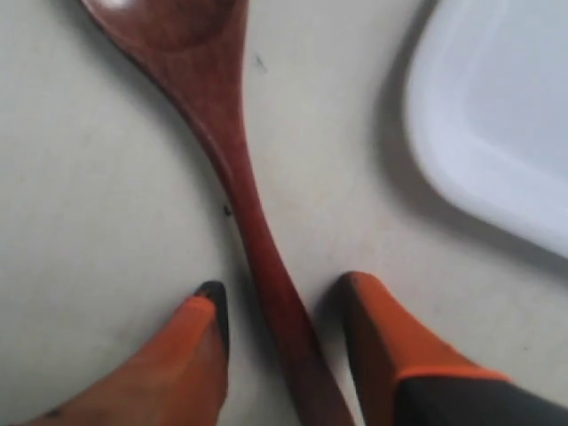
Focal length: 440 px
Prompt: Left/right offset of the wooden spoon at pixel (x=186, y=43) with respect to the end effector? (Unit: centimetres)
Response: 2.3 centimetres to the left, more or less.

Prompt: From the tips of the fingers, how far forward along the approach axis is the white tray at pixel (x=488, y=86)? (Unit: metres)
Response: About 0.016 metres, forward only.

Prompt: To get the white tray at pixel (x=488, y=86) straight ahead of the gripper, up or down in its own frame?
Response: Move up.

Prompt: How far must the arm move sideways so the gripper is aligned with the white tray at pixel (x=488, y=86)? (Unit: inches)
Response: Roughly 2.1 inches to the right.

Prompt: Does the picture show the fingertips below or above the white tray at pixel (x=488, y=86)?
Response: In the picture, the fingertips are below the white tray at pixel (x=488, y=86).

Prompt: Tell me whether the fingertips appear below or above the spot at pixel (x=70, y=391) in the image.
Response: In the image, the fingertips are above the spot at pixel (x=70, y=391).

